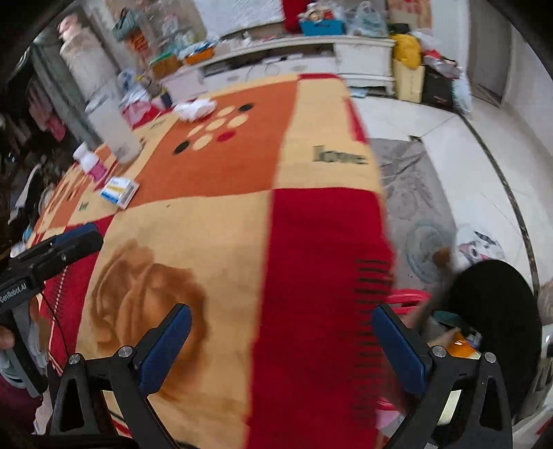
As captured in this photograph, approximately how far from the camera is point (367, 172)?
0.637 feet

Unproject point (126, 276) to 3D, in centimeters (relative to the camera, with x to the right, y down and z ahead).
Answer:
(-17.1, 3.5, 19.6)

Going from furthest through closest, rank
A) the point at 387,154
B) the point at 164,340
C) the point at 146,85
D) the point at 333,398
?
the point at 146,85 > the point at 387,154 > the point at 333,398 > the point at 164,340

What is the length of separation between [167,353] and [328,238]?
0.14 m

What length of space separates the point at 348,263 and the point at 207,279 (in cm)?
11.5

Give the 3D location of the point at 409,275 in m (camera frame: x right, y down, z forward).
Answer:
(0.426, 0.098, 0.594)

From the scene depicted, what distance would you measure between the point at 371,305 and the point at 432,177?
961 mm

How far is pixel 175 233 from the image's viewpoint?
0.21 metres

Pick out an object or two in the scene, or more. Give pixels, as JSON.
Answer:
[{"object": "black bin", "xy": [497, 311]}]

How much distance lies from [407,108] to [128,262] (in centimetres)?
168.9

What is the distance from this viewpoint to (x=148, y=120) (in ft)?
1.52

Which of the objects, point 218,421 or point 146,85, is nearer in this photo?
point 218,421

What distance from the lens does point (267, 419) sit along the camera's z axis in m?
0.11

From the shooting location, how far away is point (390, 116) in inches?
40.45

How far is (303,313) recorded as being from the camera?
143 mm

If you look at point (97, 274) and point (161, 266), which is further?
point (97, 274)

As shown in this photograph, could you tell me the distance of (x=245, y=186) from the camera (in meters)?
0.21

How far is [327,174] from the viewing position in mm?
198
